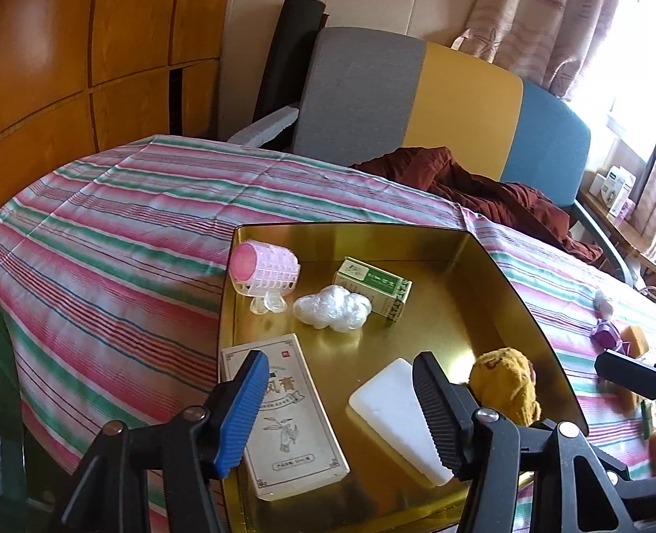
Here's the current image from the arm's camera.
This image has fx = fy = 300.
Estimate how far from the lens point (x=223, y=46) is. Roughly 102.9 centimeters.
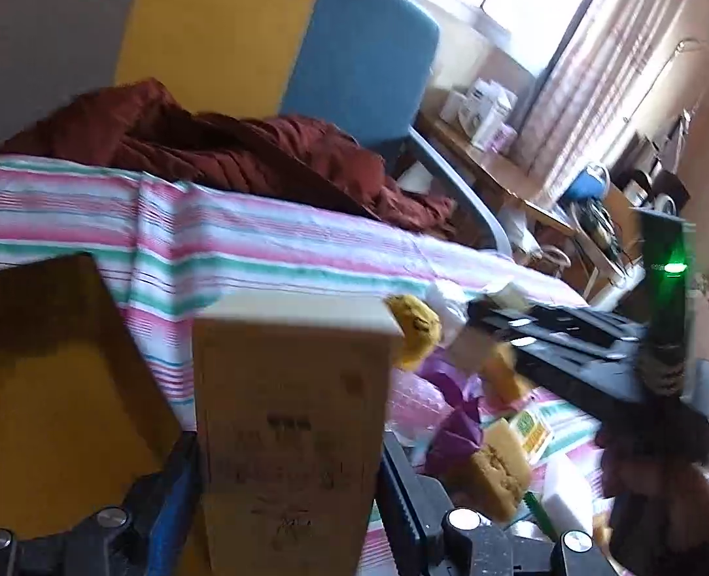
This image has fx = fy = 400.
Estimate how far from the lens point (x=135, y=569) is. Roughly 5.1 centimeters.
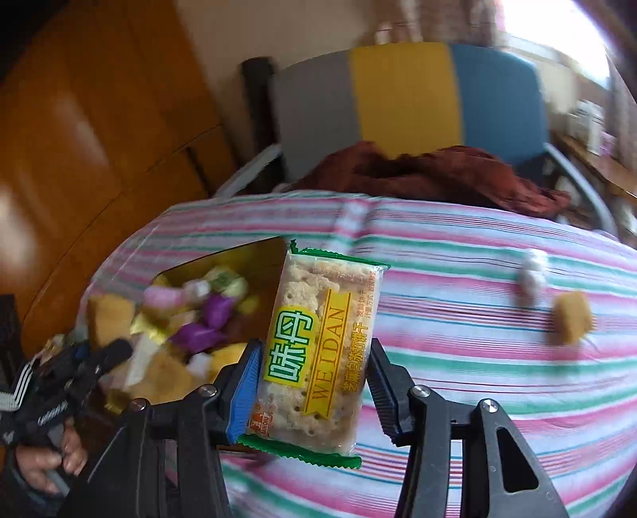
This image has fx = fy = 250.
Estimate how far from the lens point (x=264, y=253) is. Roughly 36.5 centimeters.
